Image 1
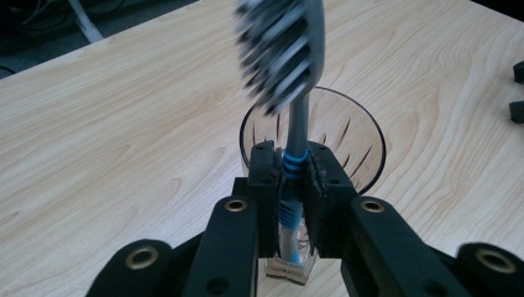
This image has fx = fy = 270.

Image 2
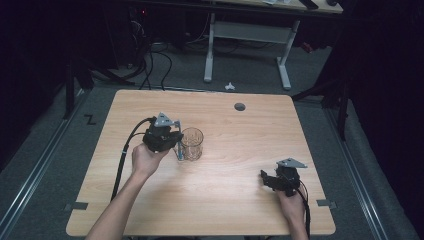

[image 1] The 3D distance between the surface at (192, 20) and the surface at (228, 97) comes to 15.6cm.
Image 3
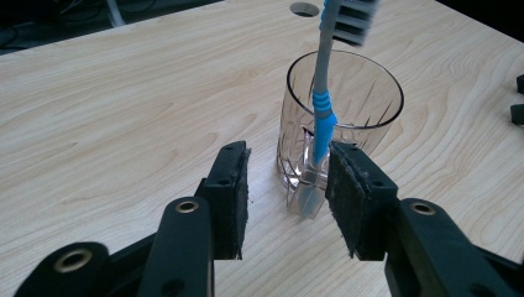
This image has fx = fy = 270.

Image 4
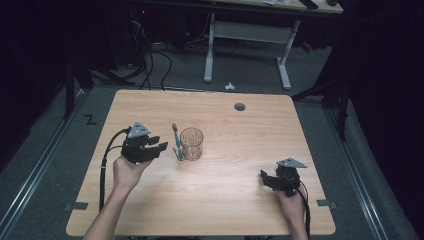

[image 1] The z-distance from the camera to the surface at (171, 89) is 29.8cm.
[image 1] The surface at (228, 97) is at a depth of 29.3cm.
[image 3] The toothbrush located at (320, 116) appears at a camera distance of 13.6cm.
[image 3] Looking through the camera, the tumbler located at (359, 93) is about 21.5cm away.
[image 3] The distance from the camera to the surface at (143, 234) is 20.7cm.
